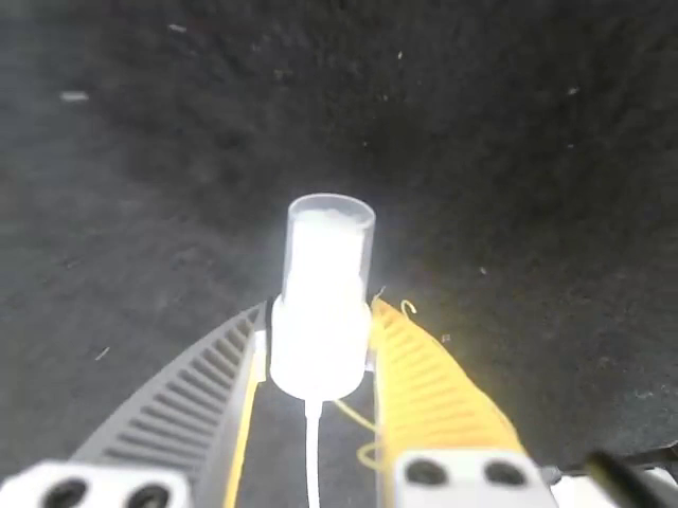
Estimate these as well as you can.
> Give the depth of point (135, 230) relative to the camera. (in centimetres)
14.1 centimetres
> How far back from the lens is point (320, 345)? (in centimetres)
11.9 centimetres
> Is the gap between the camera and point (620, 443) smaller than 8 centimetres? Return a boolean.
False
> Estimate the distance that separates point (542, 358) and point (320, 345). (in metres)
0.102 metres
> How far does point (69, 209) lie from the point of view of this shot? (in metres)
0.136 metres
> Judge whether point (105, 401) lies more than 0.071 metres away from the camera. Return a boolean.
True
